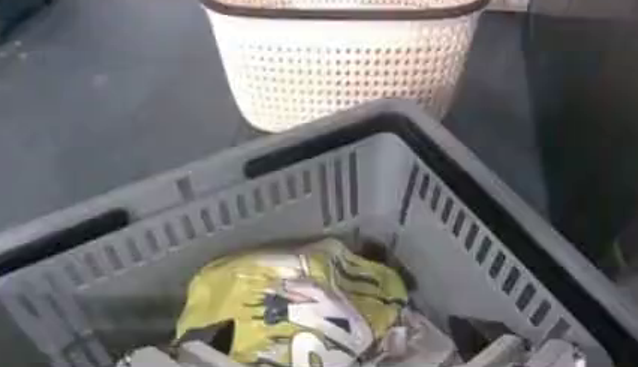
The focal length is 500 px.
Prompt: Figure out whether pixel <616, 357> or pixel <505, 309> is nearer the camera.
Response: Pixel <616, 357>

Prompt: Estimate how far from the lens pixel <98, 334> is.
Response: ~18.6 inches

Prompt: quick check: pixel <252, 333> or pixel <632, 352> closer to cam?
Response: Pixel <632, 352>

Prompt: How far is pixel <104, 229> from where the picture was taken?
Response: ~16.7 inches

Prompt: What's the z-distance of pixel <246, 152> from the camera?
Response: ~17.7 inches

